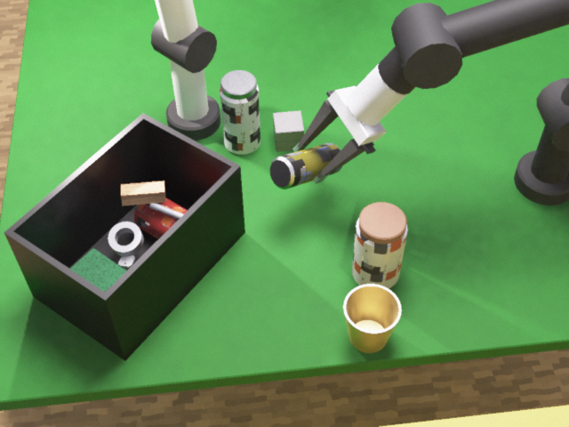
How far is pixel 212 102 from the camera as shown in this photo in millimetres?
1528

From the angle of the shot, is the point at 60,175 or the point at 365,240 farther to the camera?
the point at 60,175

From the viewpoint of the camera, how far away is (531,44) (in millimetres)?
1681

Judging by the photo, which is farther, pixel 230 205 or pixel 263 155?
pixel 263 155

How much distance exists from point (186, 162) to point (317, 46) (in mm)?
501

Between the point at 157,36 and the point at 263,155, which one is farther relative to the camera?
the point at 263,155

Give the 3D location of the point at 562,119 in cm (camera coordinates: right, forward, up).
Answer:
(43.5, 126.8, 14.7)

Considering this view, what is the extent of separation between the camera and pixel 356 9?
1759 millimetres

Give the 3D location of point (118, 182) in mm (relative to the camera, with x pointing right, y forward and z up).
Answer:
(-274, 1337, 51)

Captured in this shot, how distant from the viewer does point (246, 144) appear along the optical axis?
1466mm

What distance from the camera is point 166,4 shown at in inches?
50.62

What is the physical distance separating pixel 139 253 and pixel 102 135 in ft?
0.966

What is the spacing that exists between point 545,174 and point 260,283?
1.714 feet

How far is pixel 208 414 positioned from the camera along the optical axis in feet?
6.426

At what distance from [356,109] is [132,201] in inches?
15.22

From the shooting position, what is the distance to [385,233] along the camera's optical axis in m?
1.199

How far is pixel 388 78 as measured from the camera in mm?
1150
